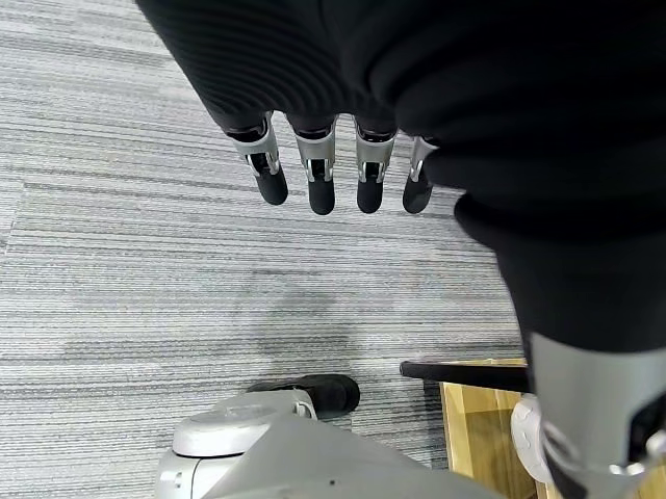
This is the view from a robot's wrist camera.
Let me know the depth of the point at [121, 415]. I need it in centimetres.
Roughly 50.3 cm from the viewpoint.
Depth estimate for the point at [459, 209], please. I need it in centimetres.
The point at [459, 209] sits about 7.0 cm away.
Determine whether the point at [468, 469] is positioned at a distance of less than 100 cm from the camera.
Yep
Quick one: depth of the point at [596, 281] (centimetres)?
Maybe 5.4 cm.
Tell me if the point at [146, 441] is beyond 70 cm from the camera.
Nope
